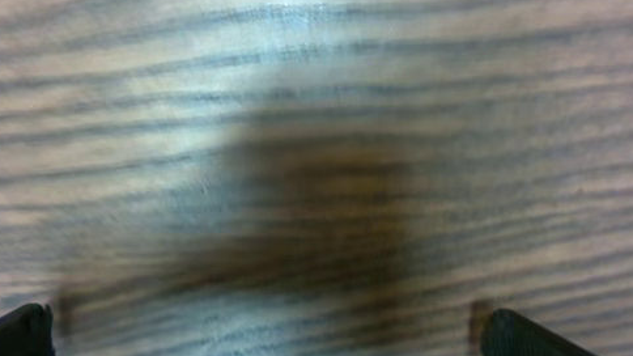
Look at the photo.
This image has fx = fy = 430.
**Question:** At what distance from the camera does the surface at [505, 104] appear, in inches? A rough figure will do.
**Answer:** 4 in, roughly.

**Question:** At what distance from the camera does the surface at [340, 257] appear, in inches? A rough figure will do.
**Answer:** 4 in, roughly.

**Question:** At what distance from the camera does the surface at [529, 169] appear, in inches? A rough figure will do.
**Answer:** 4 in, roughly.

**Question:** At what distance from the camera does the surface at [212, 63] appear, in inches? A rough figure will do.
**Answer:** 4 in, roughly.

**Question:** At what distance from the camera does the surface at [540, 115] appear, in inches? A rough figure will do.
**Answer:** 4 in, roughly.

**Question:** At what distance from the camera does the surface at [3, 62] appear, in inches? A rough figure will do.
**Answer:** 4 in, roughly.

